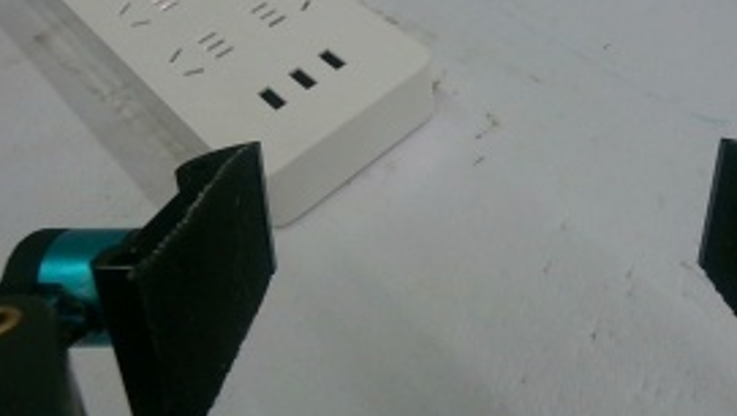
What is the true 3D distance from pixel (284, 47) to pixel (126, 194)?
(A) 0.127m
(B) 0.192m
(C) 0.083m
C
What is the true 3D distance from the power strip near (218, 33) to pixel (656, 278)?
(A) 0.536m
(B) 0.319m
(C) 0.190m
C
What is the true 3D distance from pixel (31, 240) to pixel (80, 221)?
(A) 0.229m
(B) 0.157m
B
